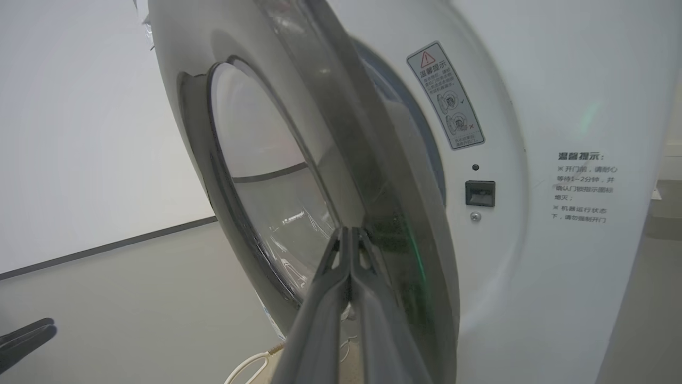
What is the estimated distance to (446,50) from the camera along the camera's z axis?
0.16 meters

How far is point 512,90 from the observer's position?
144 mm

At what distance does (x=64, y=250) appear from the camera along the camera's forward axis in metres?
1.11

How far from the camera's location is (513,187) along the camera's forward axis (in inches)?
6.72

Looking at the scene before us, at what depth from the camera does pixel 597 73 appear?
0.390 feet

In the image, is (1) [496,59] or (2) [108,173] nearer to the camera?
(1) [496,59]

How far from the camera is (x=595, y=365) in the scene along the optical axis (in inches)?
6.81

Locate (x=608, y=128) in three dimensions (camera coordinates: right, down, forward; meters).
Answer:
(0.134, -0.032, 0.124)

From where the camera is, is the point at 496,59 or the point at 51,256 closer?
the point at 496,59

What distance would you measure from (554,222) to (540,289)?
0.178 ft

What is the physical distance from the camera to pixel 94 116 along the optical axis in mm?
1067

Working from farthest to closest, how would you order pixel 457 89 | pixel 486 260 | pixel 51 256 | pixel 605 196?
pixel 51 256
pixel 486 260
pixel 457 89
pixel 605 196

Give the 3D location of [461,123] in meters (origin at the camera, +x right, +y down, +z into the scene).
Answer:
(0.084, -0.047, 0.179)

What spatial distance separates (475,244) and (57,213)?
5.321 ft

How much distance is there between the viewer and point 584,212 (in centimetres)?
14.4

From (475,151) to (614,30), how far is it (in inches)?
3.55

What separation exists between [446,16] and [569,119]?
0.09 meters

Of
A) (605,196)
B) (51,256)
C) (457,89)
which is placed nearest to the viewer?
(605,196)

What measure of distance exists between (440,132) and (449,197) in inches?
2.08

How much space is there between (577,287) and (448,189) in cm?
10.2

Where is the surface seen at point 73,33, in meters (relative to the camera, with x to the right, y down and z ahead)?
(-1.069, -0.634, 0.967)

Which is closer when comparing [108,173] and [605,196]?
[605,196]

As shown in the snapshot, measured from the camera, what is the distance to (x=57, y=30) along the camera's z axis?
94.0cm
